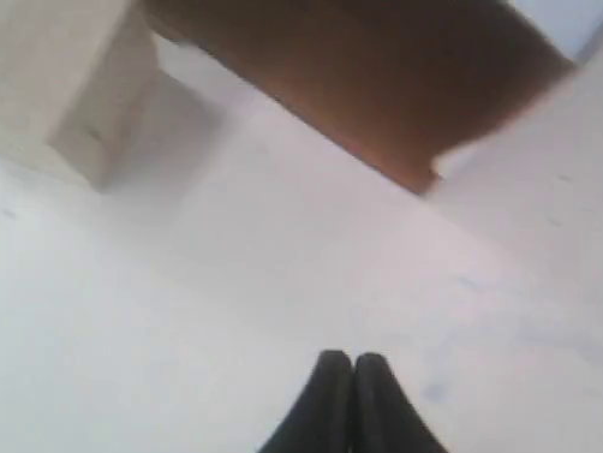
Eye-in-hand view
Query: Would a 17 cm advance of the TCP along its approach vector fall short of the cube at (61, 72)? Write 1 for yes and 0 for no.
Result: 0
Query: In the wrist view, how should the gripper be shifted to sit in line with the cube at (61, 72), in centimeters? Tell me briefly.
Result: About 9.7 cm left and 6.4 cm up.
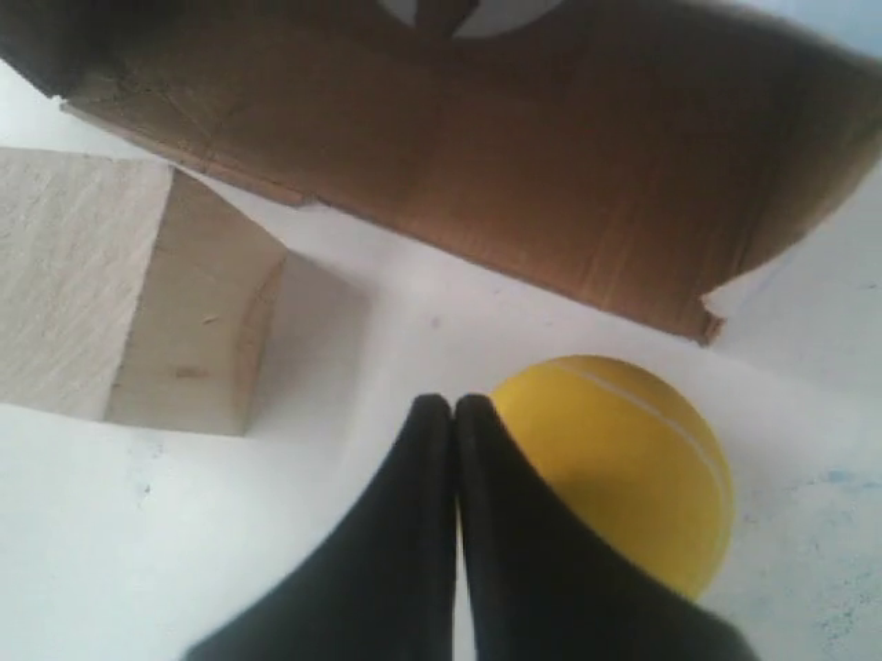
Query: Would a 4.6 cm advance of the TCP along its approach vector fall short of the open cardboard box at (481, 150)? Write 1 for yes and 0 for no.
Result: 1
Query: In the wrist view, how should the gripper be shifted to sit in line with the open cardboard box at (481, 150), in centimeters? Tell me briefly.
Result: About 1.3 cm right and 4.5 cm up.
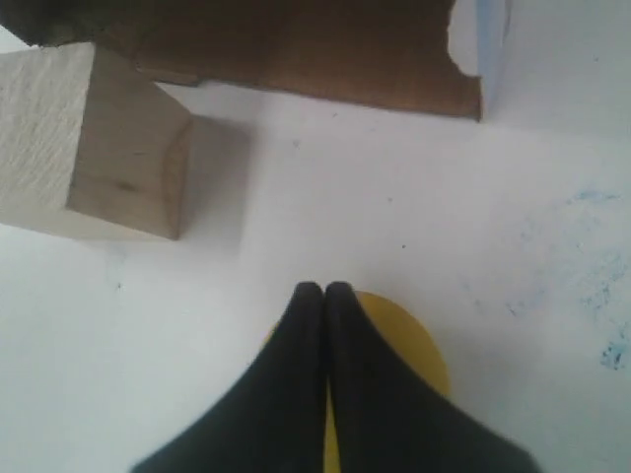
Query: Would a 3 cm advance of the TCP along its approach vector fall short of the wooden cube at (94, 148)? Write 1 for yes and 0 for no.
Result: 1
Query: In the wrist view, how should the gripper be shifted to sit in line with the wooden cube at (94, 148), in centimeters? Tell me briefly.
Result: About 7.8 cm left and 3.6 cm up.
